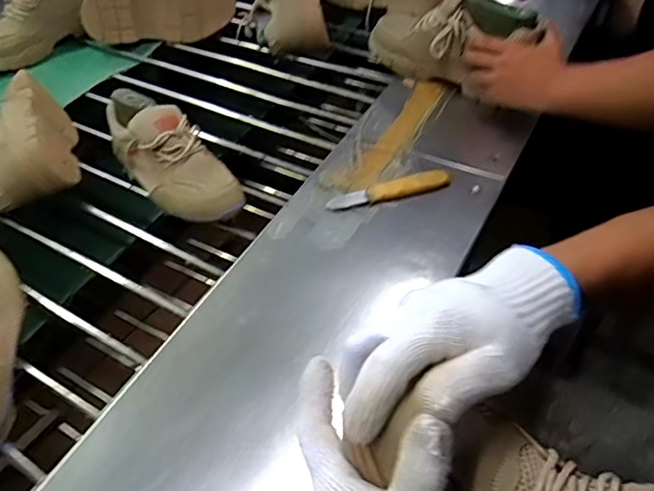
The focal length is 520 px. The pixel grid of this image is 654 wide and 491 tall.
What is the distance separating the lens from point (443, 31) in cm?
76.0

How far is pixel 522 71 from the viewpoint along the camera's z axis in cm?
68.3

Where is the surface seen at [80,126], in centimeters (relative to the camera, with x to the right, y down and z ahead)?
(-42.4, -20.5, 89.4)

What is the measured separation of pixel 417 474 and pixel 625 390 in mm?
1163

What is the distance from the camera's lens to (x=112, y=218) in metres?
0.738

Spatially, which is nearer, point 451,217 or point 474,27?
point 451,217

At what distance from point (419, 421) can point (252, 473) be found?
0.761 feet

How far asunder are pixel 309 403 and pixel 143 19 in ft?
3.090

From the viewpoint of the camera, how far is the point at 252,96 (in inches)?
36.53

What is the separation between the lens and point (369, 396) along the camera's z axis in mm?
302

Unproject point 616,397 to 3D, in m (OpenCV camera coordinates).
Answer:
(0.680, 0.356, 1.239)

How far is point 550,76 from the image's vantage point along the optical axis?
647 mm

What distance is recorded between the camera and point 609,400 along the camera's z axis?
4.029 feet

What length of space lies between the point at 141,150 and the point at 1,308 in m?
0.263

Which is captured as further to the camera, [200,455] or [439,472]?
[200,455]

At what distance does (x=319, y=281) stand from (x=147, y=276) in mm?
563

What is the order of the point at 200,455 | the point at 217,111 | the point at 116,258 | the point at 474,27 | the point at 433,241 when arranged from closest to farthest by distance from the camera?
the point at 200,455
the point at 433,241
the point at 474,27
the point at 217,111
the point at 116,258

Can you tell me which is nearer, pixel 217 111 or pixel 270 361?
pixel 270 361

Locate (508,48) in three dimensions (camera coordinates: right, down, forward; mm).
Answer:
(245, -266, 710)

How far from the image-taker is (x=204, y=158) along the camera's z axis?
2.350 feet

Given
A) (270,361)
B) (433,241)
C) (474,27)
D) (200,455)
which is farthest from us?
(474,27)

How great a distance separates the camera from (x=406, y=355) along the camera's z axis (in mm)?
310

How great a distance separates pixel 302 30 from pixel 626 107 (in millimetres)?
613
